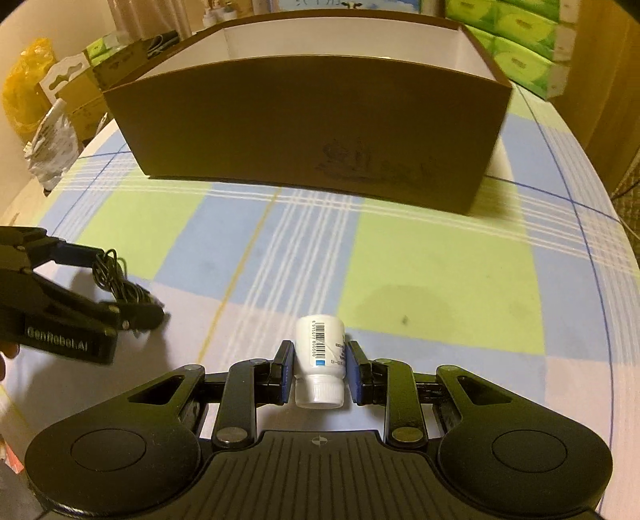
1. How far off is the spot at (215, 203) from the spot at (203, 119)?
A. 78 millimeters
B. 22 millimeters
C. 12 millimeters
D. 42 millimeters
A.
2. I'd like the distance from the camera to the spot at (215, 203).
A. 257 millimeters
B. 983 millimeters
C. 503 millimeters
D. 1922 millimeters
A.
3. Let me know the depth of the spot at (380, 39).
A. 587 millimeters
B. 153 millimeters
C. 299 millimeters
C.
4. Next, the distance between the spot at (545, 229) and the spot at (380, 39).
A. 311 millimeters
B. 161 millimeters
C. 44 millimeters
D. 84 millimeters
A.
